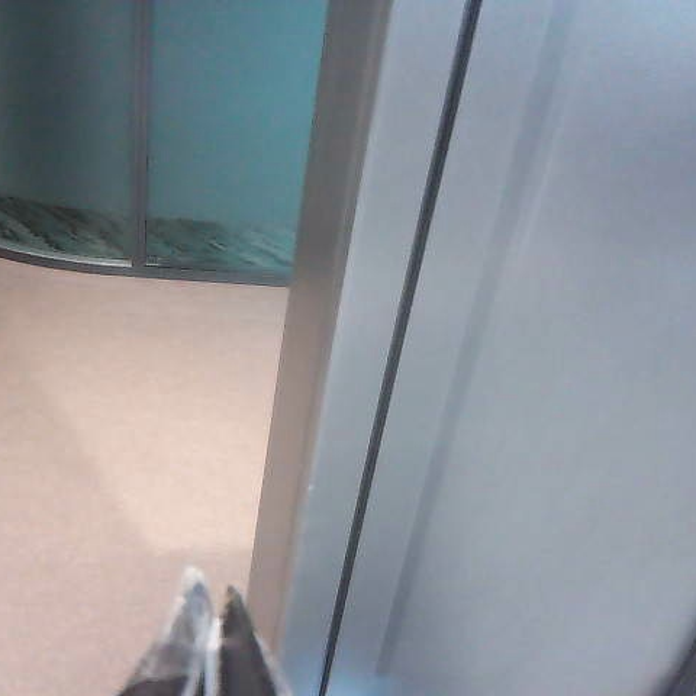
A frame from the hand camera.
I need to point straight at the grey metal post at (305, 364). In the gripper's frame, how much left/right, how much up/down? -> Right by 2.0 centimeters / down by 6.1 centimeters
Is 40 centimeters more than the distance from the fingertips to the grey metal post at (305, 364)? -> Yes
